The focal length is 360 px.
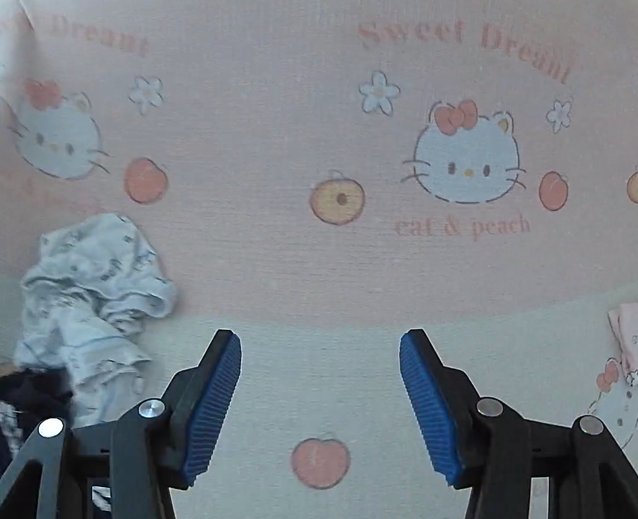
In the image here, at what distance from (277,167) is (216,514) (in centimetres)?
39.3

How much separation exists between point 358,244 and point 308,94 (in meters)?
0.20

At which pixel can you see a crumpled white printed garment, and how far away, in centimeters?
(96, 300), 36.1 centimeters

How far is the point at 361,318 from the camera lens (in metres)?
0.39

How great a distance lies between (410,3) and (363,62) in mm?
102

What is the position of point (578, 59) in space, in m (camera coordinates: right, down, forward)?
(0.384, -0.291, 0.372)

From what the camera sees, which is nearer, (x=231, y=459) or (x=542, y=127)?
(x=231, y=459)

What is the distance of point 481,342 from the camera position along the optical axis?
0.37 metres

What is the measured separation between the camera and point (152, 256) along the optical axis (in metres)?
0.42

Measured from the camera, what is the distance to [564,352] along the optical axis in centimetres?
35.4

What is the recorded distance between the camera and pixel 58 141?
0.41 metres

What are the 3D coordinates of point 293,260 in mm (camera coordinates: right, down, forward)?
(-30, 2, 427)

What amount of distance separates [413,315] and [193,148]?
340 millimetres

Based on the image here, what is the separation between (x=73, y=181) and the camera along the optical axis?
1.415 feet

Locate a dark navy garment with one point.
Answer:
(26, 418)

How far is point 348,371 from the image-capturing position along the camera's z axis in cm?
35.2

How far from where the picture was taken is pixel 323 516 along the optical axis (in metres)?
0.27

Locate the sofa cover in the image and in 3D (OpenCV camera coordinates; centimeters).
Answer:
(326, 136), at (0.9, -15.2, 43.1)
